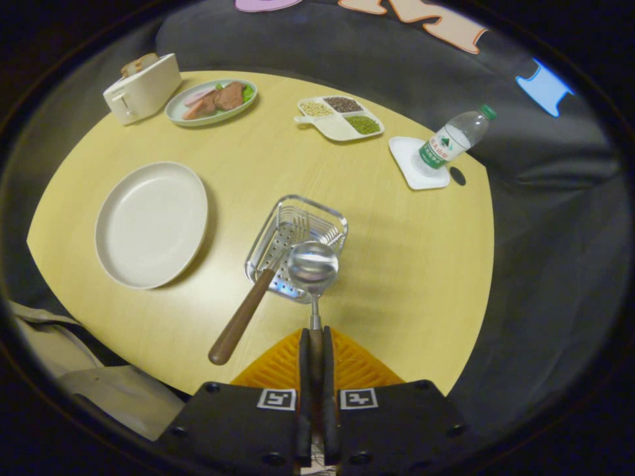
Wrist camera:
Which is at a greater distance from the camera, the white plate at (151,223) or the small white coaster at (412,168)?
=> small white coaster
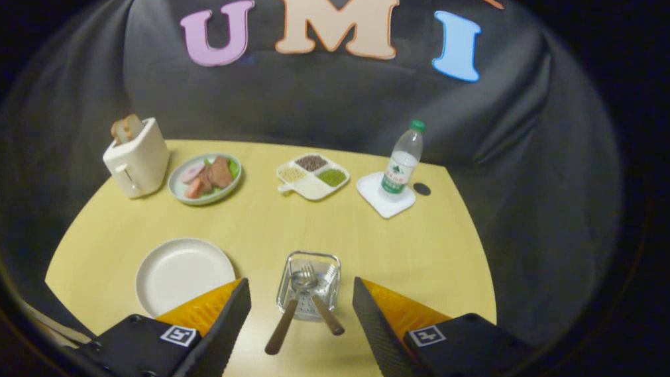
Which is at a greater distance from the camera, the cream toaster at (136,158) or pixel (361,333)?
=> cream toaster at (136,158)
